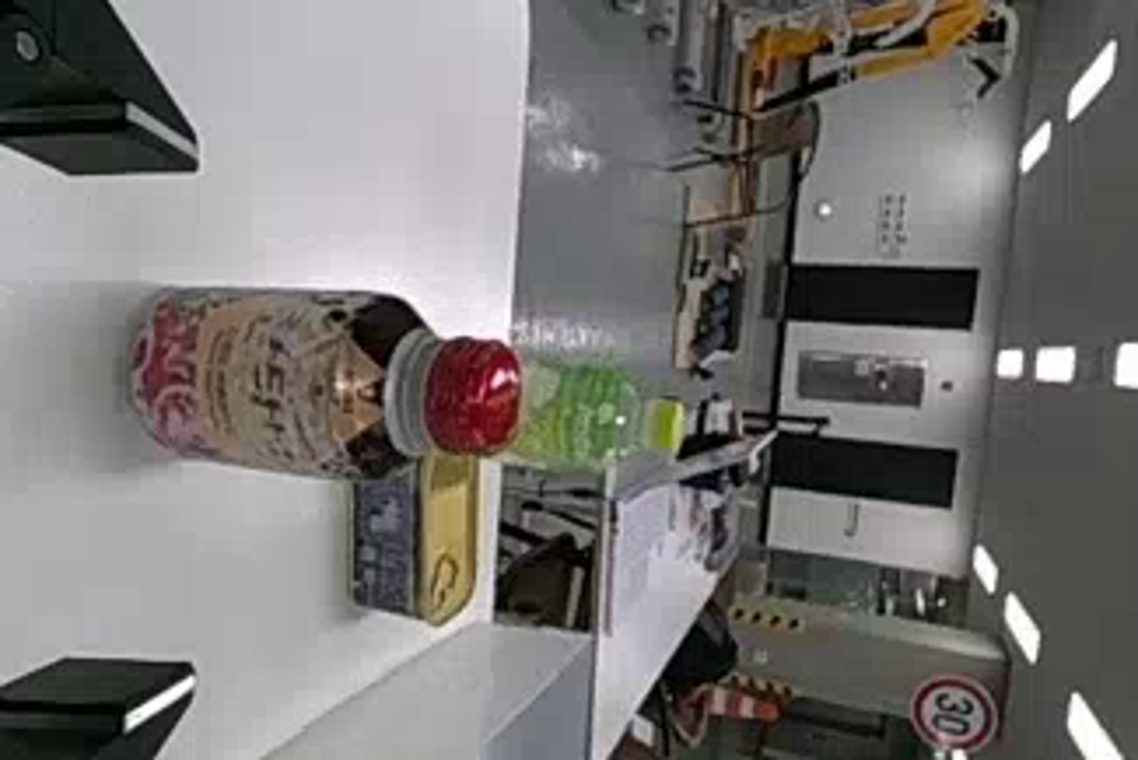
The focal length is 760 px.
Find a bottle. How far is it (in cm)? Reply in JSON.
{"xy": [295, 380], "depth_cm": 22.9}
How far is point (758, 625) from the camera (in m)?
7.33
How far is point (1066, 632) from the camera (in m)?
4.99
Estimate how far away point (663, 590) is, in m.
1.64
